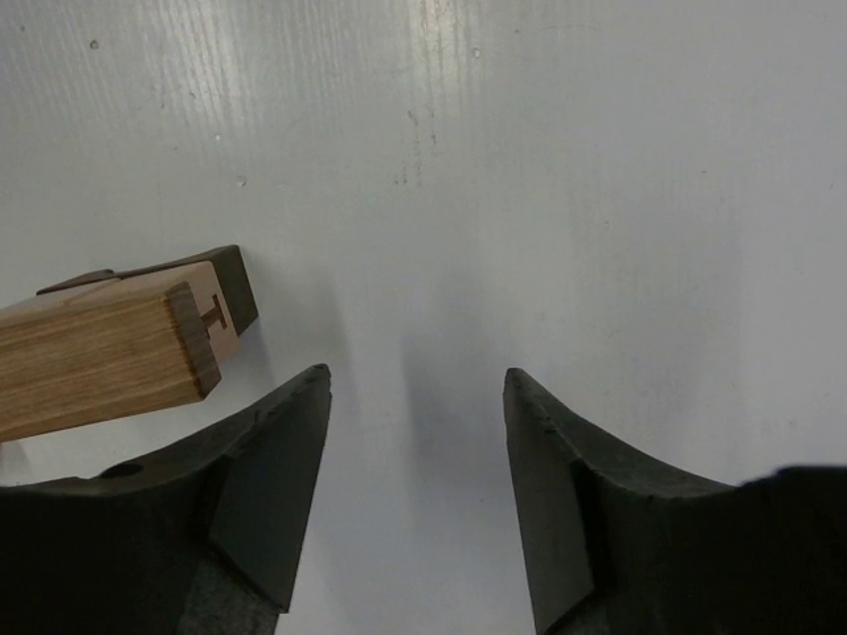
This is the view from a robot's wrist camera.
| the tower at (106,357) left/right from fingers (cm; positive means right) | -7.7 |
